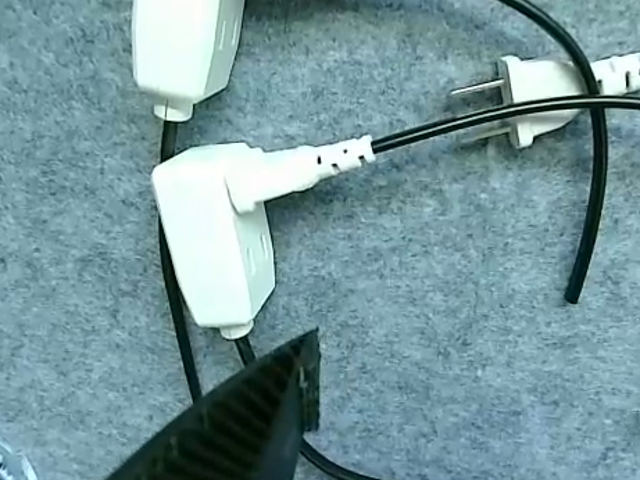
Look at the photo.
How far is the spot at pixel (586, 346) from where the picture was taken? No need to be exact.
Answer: 20 cm
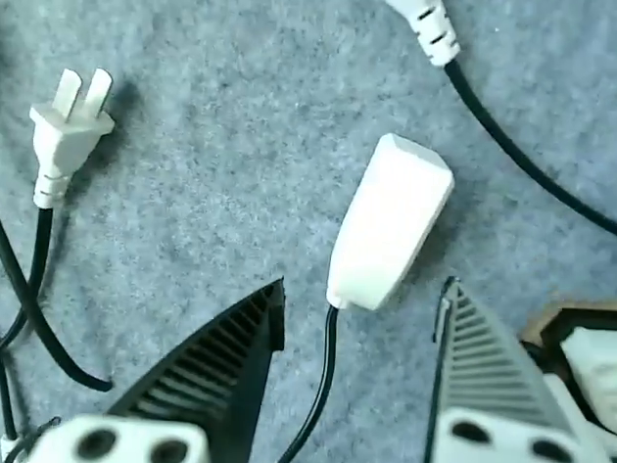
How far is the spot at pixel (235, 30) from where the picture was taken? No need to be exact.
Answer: 14 cm
